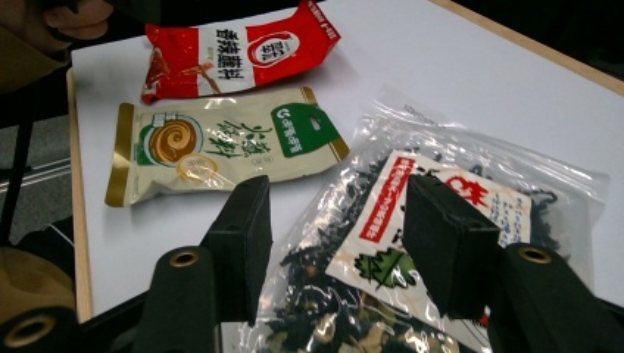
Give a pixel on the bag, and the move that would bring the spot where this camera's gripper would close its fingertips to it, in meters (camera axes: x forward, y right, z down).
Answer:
(365, 230), offset (0.088, 0.025, 0.027)

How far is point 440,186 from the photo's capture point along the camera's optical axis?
0.092 m

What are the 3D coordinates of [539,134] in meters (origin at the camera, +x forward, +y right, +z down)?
(0.293, 0.210, -0.039)

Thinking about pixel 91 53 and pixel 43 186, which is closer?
pixel 91 53

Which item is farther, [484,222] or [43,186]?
[43,186]

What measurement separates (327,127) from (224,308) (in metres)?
0.221

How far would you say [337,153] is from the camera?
0.248 m

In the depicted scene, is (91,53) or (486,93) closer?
(486,93)

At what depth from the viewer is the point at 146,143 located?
0.257 metres

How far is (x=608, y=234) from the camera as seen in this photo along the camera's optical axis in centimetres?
22.3

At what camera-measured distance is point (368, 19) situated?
454 mm

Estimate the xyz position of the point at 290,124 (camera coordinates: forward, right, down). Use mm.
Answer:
(291, -19, -47)

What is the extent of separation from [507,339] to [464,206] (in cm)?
2.9

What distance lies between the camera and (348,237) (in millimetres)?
197

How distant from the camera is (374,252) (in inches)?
7.34

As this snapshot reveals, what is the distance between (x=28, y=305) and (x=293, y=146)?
0.216 metres

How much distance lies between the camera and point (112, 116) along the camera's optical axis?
0.306m

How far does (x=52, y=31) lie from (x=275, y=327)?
1.076 ft
